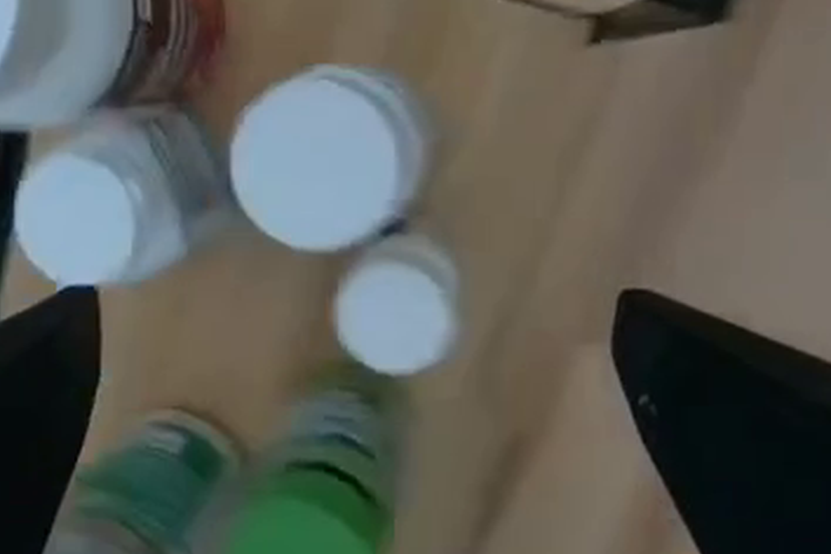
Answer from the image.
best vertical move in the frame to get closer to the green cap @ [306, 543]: down
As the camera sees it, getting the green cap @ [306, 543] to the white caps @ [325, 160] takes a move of 0.5 cm right, 10.0 cm up and 1.4 cm back.
